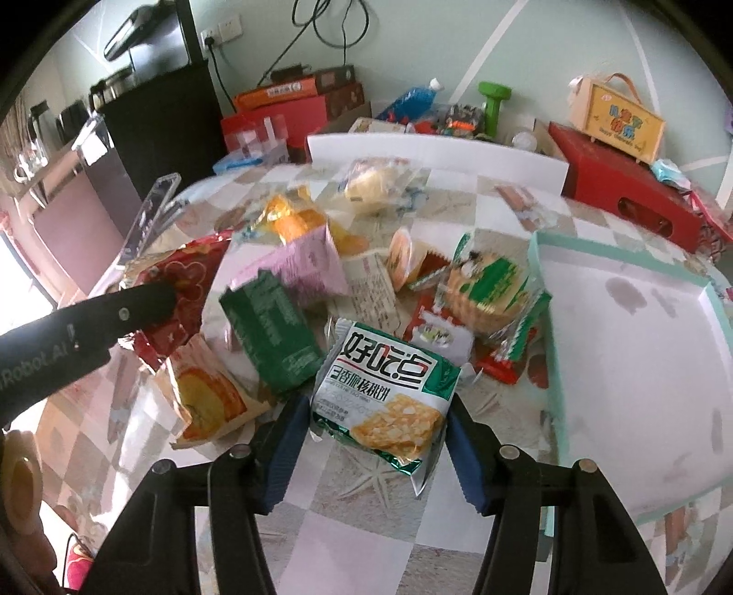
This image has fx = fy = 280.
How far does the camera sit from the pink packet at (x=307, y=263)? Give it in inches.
Roughly 6.9 inches
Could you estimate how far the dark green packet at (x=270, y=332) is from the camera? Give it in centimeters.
Roughly 15.6 centimeters
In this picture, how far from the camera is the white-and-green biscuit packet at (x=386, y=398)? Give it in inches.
Roughly 4.4 inches
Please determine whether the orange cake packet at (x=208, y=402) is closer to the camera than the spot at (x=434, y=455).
No
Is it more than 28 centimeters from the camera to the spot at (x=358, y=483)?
No
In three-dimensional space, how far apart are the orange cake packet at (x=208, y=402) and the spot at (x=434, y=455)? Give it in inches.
Roughly 5.1 inches
